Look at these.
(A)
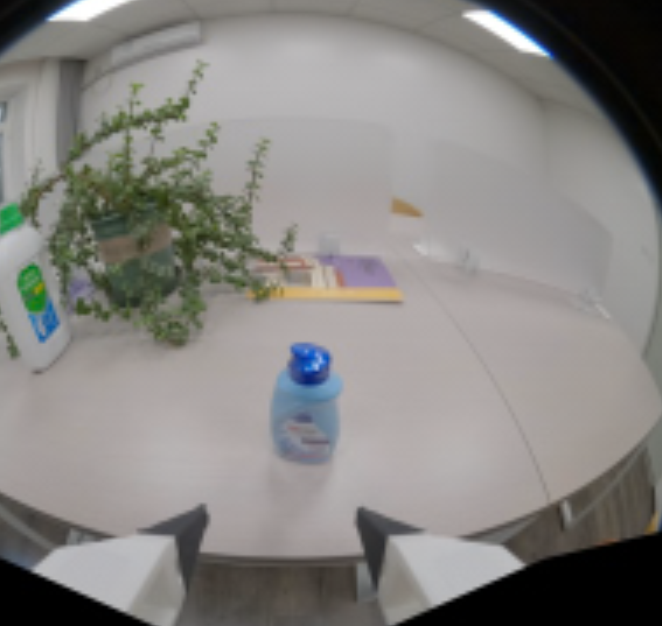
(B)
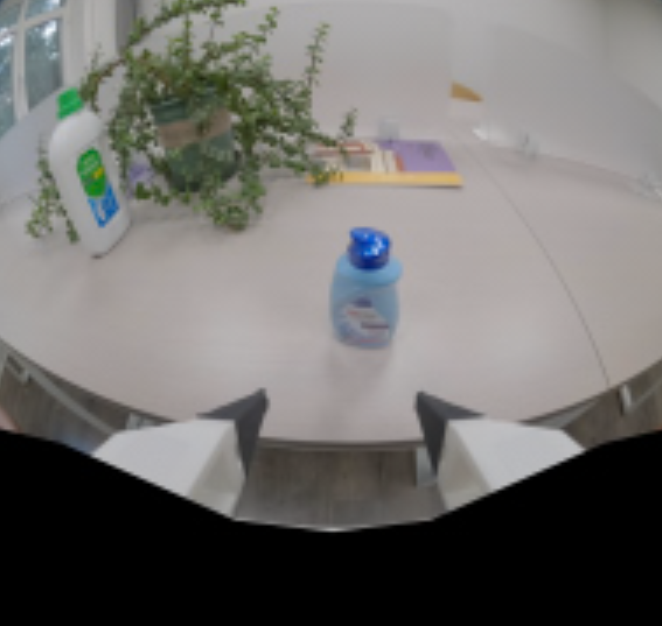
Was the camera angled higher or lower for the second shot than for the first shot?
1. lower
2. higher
1
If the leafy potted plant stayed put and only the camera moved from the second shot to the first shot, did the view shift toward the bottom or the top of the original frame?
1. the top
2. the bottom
1
